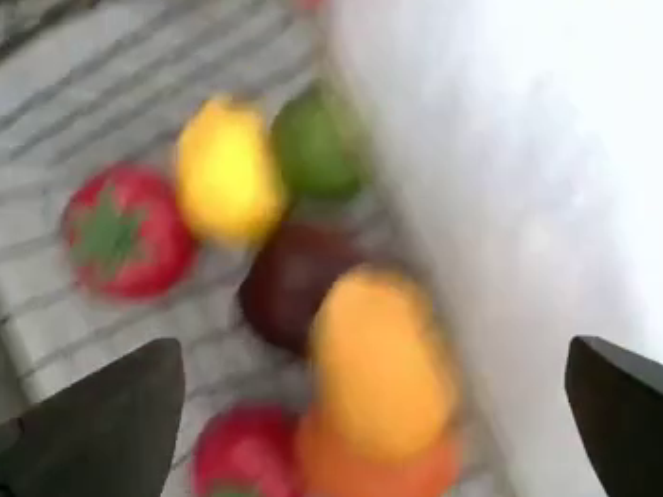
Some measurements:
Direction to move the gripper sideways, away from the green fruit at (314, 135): right.
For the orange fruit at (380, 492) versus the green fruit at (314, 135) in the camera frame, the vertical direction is down.
